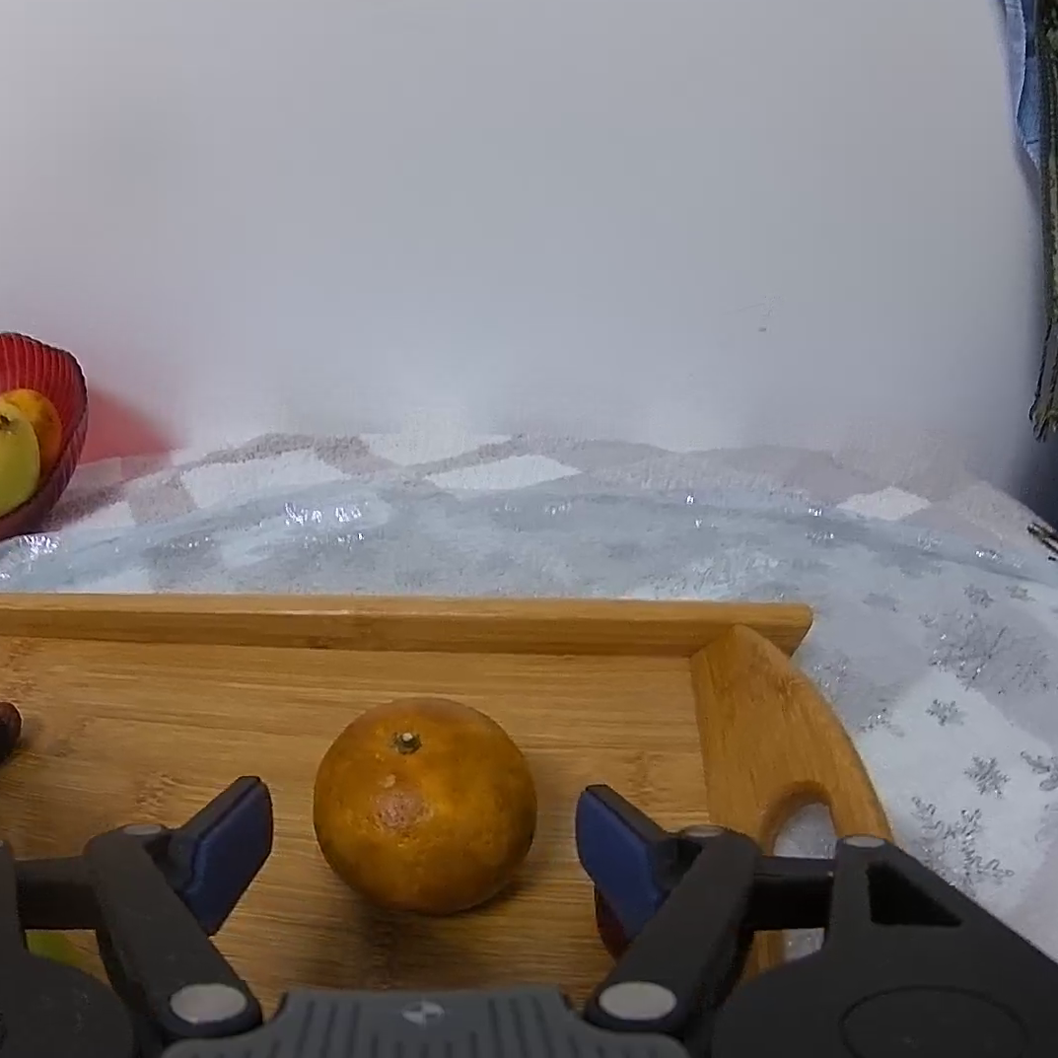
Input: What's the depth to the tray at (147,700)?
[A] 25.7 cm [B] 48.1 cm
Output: A
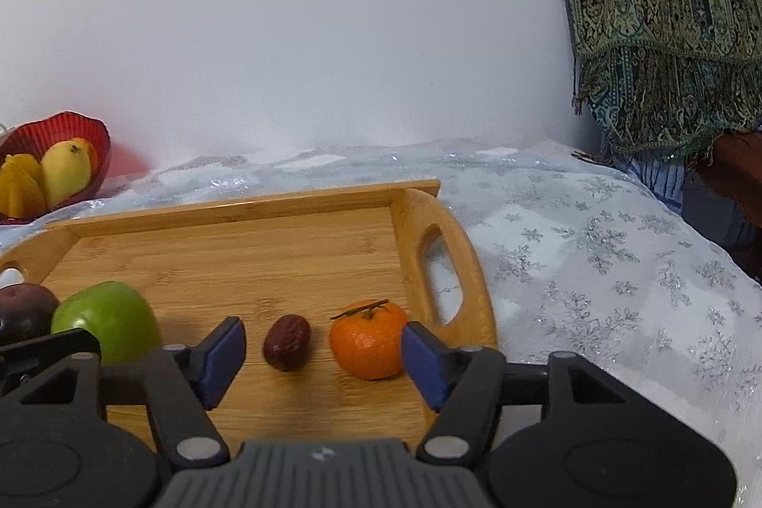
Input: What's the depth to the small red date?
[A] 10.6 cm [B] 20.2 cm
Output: B
